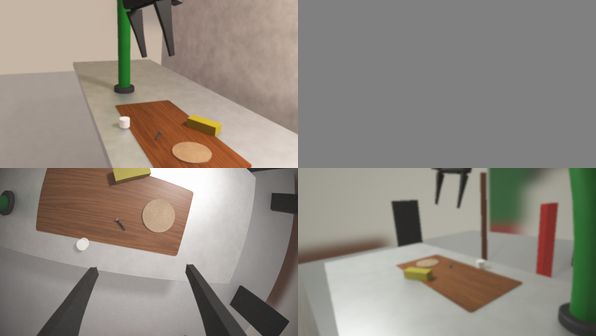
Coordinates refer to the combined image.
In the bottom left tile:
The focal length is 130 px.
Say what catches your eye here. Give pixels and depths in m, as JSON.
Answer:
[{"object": "block", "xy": [130, 173], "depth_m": 0.276}, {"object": "coaster", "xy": [158, 215], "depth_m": 0.349}, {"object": "bolt", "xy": [120, 224], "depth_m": 0.332}, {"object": "cap", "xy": [82, 244], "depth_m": 0.308}]

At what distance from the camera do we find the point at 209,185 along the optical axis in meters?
0.357

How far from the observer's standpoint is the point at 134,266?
1.271ft

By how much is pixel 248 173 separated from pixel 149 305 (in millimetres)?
1570

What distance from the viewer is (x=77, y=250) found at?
0.335m

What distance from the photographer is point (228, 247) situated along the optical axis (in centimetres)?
44.9

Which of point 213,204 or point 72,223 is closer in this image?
point 72,223

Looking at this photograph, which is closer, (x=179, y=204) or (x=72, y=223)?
(x=72, y=223)

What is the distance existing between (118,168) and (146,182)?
89 millimetres

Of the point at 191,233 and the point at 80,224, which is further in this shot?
the point at 191,233

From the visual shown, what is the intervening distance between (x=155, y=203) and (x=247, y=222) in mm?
437

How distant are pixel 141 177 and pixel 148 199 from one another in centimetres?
6.8

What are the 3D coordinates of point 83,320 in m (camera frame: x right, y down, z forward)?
(-0.868, 0.910, 1.356)

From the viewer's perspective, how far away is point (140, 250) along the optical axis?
14.80 inches

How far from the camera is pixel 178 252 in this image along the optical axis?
40.5 cm

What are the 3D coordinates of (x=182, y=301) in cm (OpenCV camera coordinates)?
(44.6, 66.8, 157.0)

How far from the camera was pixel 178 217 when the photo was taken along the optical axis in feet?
1.205

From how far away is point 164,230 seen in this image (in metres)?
0.367
